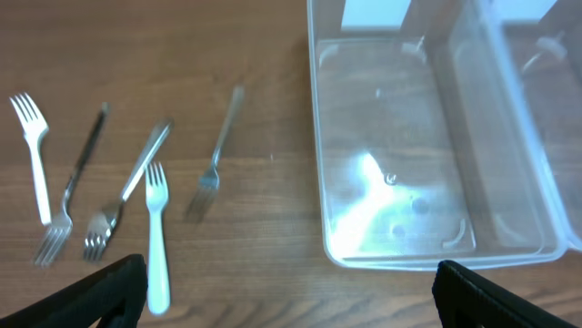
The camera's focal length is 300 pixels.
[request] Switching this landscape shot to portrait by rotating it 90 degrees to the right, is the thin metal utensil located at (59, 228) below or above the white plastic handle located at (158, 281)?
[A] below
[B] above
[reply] B
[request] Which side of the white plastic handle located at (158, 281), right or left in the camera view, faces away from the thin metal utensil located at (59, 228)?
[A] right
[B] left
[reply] A
